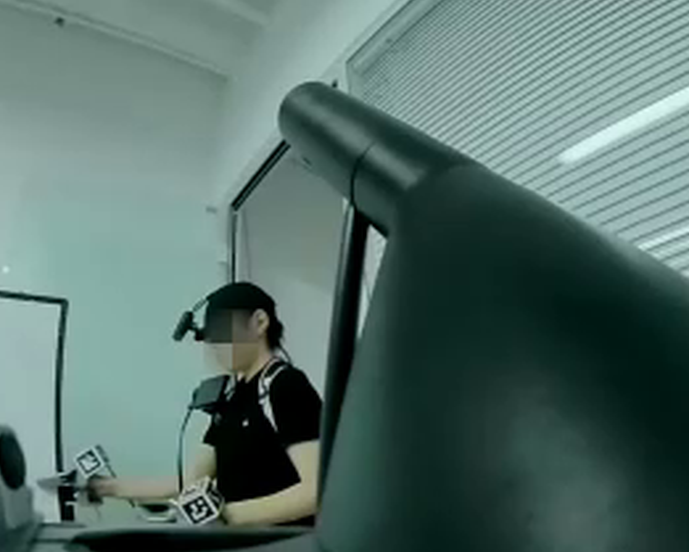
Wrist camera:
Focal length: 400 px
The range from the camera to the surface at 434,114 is 0.9 meters.
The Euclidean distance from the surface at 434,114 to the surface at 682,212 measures 0.6 meters.
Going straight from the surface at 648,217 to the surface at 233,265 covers 1.6 meters.
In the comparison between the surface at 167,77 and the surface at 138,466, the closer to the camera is the surface at 138,466.
